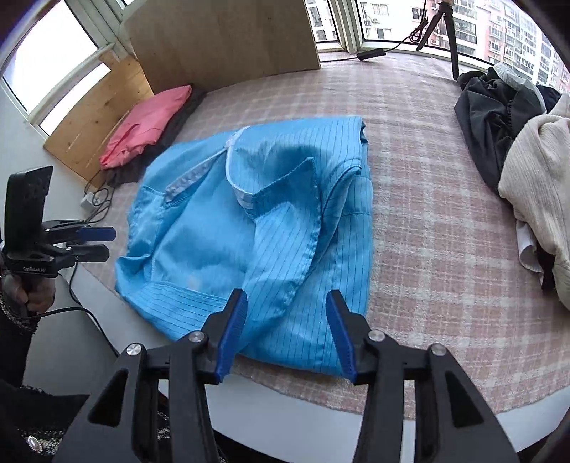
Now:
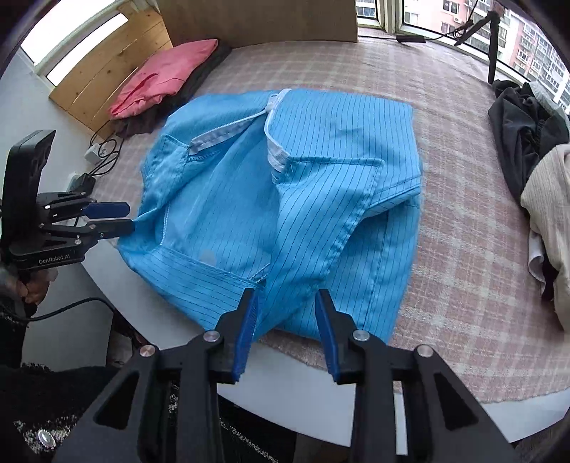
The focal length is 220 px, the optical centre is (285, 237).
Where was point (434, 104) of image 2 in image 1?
[396, 115]
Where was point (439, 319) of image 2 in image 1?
[417, 336]
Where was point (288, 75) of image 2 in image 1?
[254, 114]
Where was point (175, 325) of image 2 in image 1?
hidden
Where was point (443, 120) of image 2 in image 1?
[405, 128]
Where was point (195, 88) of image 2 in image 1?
[174, 135]
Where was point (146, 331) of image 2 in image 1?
hidden
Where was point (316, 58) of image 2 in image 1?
[279, 92]
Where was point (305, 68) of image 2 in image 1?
[269, 104]
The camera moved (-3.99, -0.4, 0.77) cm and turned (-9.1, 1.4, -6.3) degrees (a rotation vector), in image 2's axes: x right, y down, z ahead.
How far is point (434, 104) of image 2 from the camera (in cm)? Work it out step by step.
Same point in image 1: (396, 115)
Lens distortion: too large to triangulate
Depth: about 21.8 cm
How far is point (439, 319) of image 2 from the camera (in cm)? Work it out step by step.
Same point in image 1: (417, 336)
Lens distortion: too large to triangulate
Depth: about 14.4 cm
